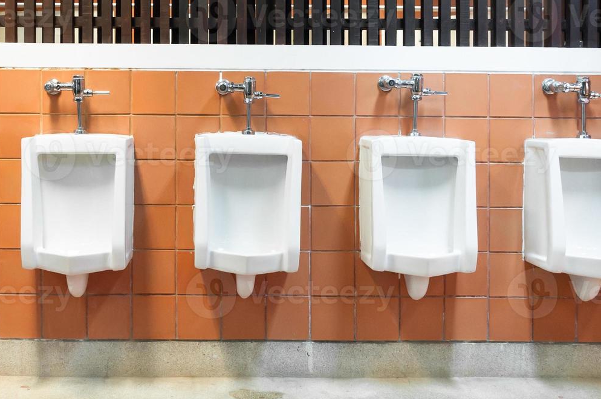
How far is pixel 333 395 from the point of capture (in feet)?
7.54

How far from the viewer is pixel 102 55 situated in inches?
90.4

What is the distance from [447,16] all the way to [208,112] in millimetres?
1142

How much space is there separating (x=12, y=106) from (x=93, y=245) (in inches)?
28.5

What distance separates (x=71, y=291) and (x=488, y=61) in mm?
1991

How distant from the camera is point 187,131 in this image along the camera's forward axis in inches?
92.6

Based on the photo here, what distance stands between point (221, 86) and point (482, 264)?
1355 millimetres

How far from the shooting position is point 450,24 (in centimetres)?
252

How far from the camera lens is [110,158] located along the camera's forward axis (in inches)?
84.8

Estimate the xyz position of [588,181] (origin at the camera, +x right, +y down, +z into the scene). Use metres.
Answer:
(1.17, -0.08, 2.40)

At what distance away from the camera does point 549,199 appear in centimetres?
223

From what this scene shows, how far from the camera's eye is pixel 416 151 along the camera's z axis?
7.04 feet

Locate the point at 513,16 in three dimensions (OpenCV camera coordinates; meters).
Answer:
(0.95, -0.82, 2.55)

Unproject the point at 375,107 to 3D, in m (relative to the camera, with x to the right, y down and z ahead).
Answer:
(0.32, -0.40, 2.43)

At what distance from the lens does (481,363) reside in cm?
252

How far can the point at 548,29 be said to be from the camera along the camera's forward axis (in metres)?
2.55

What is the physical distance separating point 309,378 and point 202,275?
634 mm

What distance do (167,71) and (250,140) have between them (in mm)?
573
